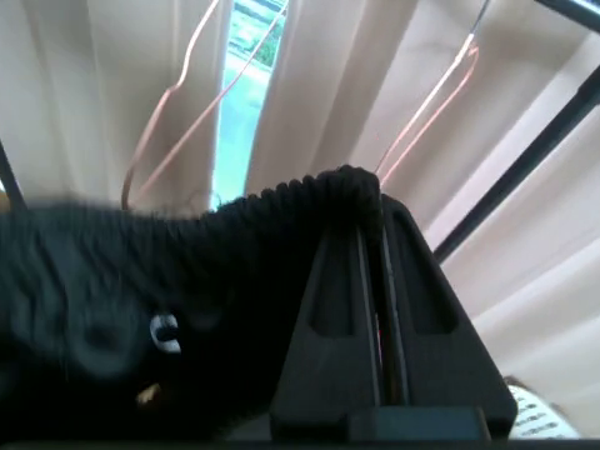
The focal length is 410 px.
The depth of the point at <63, 105> is 970 mm.
The depth of the point at <149, 151> is 969 mm.
For the point at <450, 44> versus the point at <470, 301>, the deeper object is the point at <470, 301>.
The z-distance from the camera to the point at <200, 138> is 850 mm.
The depth of the point at <144, 145> is 949 mm.
